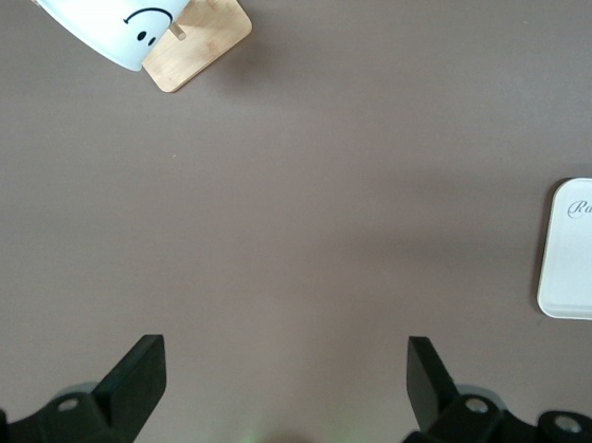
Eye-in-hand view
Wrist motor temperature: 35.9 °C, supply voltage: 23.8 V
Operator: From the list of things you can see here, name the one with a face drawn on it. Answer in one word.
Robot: Cup
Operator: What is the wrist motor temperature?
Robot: 35.9 °C
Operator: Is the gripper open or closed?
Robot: It's open
Operator: Relative to my fingertips, how far to the side is the cup at pixel (114, 3)? Measure in cm.
Robot: 13.8 centimetres left
Operator: My hand camera: how far up or down to the cup at pixel (114, 3) from my aim? Measure in cm.
Robot: 19.8 centimetres up
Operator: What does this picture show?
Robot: Two black gripper fingers over a plain brownish-grey surface, with a white cup with a face on it next to a wooden piece at the top left and a white rounded object partly in view on the right.
Operator: How far away along the pointing direction is the cup at pixel (114, 3) from the gripper fingertips? Measure in cm.
Robot: Roughly 15.7 centimetres
